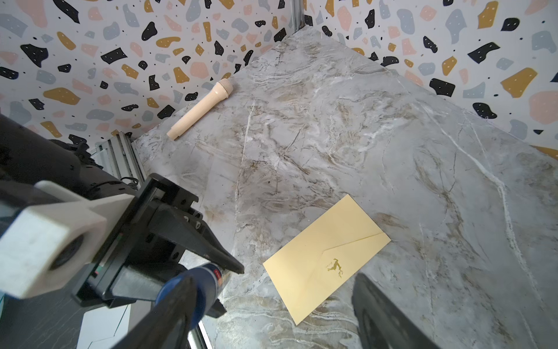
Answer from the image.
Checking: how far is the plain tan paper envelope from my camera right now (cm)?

36.5

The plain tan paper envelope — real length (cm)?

21.7

